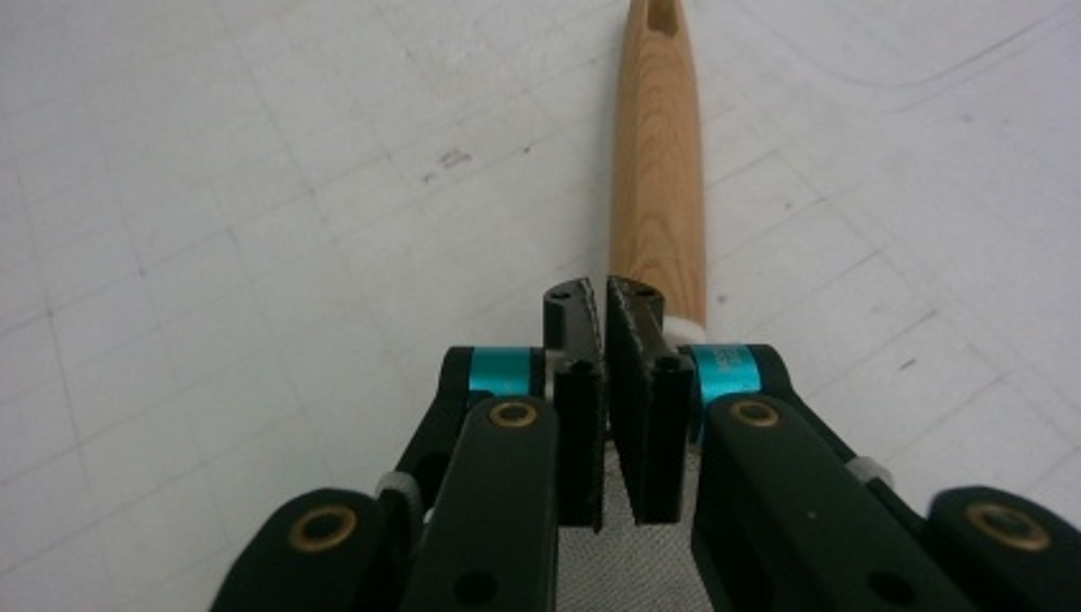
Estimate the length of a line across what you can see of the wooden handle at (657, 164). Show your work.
Actual size: about 2.2 cm
Opposite edges: (616, 165), (700, 163)
Size in the image = sqrt((700 - 616)^2 + (165 - 163)^2) = 84 px
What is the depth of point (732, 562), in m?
0.06
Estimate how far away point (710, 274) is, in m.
0.14
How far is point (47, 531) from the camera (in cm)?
11.9
